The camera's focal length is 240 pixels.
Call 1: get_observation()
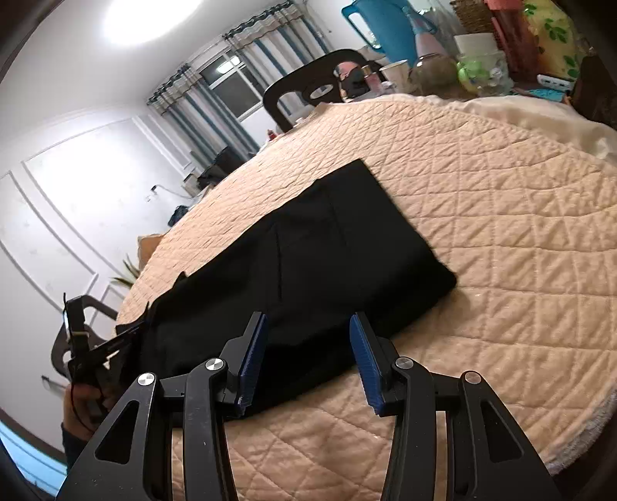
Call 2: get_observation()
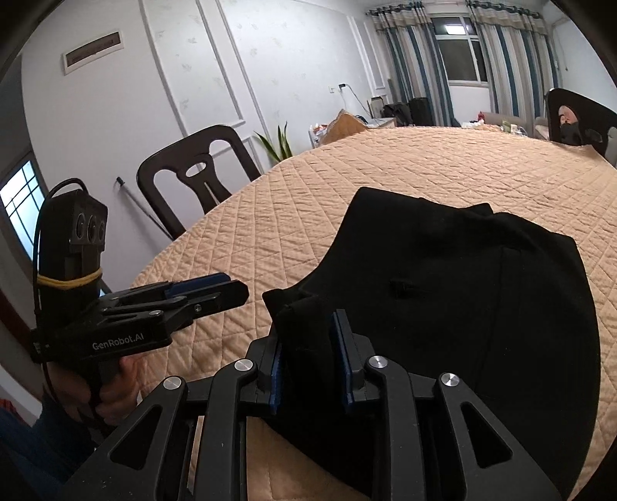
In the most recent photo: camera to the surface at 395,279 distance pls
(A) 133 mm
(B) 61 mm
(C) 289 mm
(A) 133 mm
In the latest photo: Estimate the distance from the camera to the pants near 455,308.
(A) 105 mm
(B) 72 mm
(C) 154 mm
(A) 105 mm
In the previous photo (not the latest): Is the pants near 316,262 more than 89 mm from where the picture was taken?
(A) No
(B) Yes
(B) Yes
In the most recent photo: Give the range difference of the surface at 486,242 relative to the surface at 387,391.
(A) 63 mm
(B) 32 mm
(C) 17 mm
(A) 63 mm
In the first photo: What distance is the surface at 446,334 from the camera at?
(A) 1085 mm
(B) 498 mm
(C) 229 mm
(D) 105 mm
(D) 105 mm
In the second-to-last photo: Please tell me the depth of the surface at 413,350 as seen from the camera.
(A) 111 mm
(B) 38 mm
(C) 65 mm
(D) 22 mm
(A) 111 mm
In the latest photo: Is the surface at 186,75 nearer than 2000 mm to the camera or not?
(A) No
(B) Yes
(B) Yes
